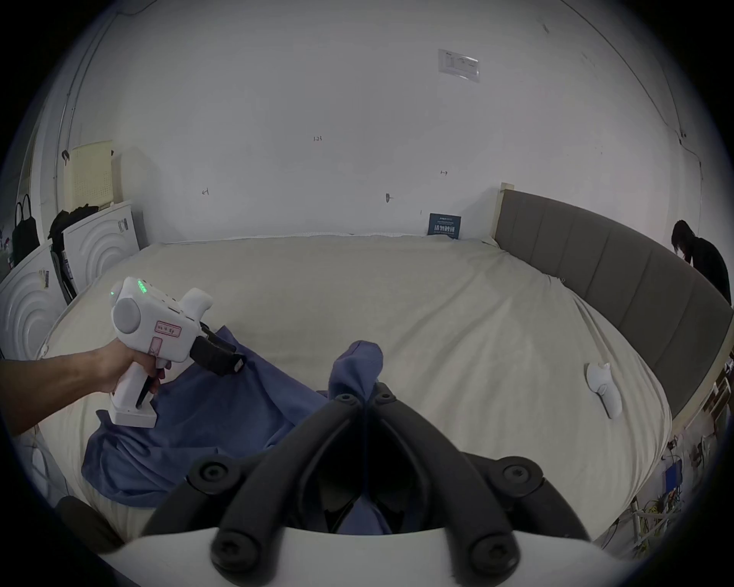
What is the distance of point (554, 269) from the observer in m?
0.58

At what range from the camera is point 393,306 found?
1.509ft

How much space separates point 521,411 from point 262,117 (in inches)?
53.03

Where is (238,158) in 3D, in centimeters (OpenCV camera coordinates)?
(-64.1, -67.3, 82.1)

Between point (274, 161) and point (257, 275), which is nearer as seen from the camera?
point (257, 275)

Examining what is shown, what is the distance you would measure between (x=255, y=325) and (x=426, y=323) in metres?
0.33

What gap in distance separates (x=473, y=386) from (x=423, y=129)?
1066 mm

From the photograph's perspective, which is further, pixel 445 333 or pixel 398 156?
pixel 398 156

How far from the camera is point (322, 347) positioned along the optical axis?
13.78 inches

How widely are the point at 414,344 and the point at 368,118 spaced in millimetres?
991

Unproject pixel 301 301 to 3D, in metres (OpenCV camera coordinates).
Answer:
(-0.146, 0.017, 0.464)

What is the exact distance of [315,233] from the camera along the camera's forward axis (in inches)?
38.70

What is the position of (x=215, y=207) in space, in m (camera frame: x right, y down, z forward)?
(-0.820, -0.466, 0.930)

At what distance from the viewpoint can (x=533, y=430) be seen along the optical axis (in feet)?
0.68

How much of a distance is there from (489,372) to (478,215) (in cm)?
100.2

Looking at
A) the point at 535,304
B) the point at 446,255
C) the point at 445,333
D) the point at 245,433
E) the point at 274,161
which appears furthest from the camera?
the point at 274,161

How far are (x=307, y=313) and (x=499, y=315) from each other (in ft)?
1.36

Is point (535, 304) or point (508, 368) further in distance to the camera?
point (535, 304)

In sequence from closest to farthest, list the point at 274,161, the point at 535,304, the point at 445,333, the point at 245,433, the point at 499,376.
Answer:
the point at 245,433 → the point at 499,376 → the point at 445,333 → the point at 535,304 → the point at 274,161

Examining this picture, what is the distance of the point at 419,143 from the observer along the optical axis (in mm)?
850

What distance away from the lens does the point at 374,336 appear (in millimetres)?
376

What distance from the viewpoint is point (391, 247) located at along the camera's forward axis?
803 millimetres

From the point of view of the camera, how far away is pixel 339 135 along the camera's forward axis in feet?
2.69
